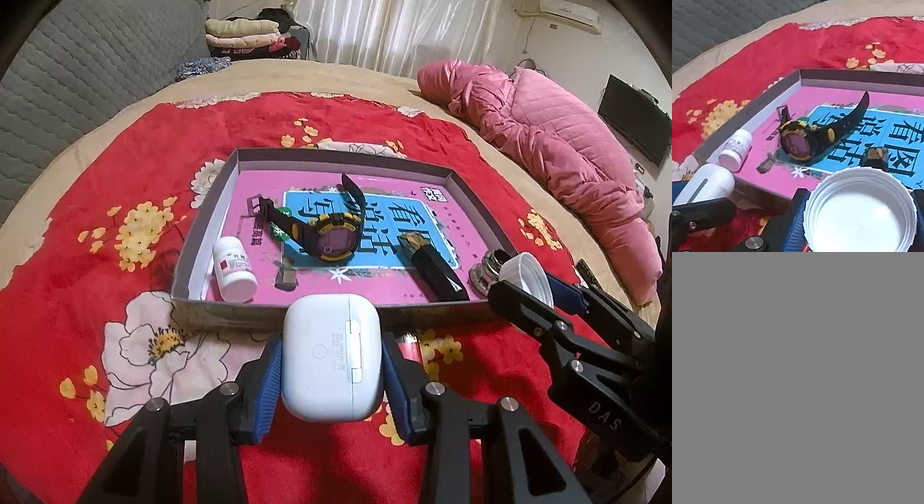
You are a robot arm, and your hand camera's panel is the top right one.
Let me know the depth of point (735,34).
A. 93 centimeters
B. 200 centimeters
A
Is the white cap at (859,220) more than 7 centimeters from where the picture was taken?
A. Yes
B. No
A
How far do you reckon point (723,48) is from the white cap at (859,220)?
A. 82 centimeters
B. 38 centimeters
A
